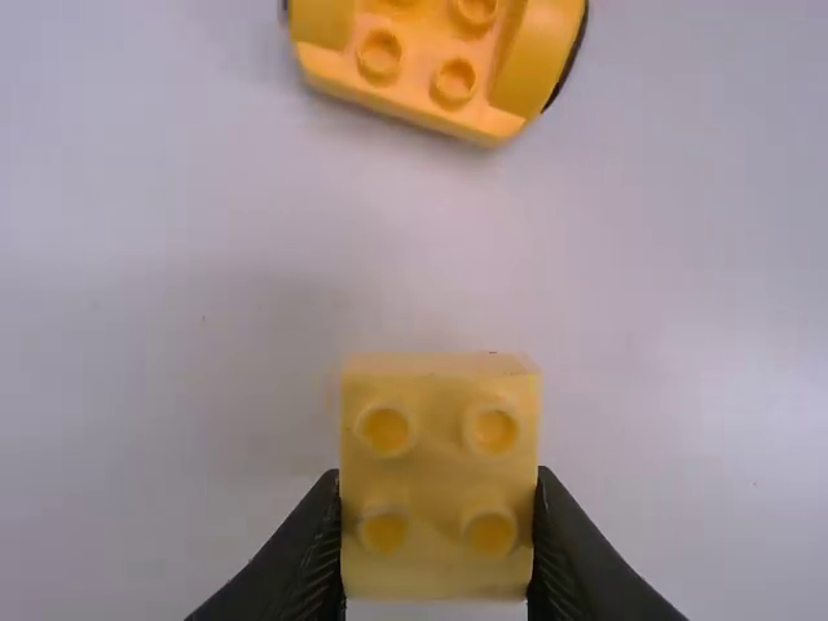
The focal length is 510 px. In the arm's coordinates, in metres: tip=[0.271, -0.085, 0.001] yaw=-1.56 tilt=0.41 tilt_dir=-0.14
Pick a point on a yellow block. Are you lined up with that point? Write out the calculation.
Yellow block: pixel (439, 446)
Going straight down, the gripper lands at: (427, 498)
Offset right in the image ~ 0.001 m
Offset up in the image ~ 0.015 m
Image right, in the arm's axes = (cos(yaw), sin(yaw)) = (cos(-1.56), sin(-1.56)) = (0.011, -1.000)
Image up, in the arm's axes = (-sin(yaw), cos(yaw)) = (1.000, 0.011)
Move = offset right * image right + offset up * image up = 0.001 * (0.011, -1.000) + 0.015 * (1.000, 0.011) = (0.015, -0.001) m
Goal = tip + move = (0.271, -0.085) + (0.015, -0.001) = (0.286, -0.086) m
Length of the move = sqrt(0.015**2 + (-0.001)**2) = 0.015 m
Lined up (within 0.02 m)? 0.015 < 0.02, so yes
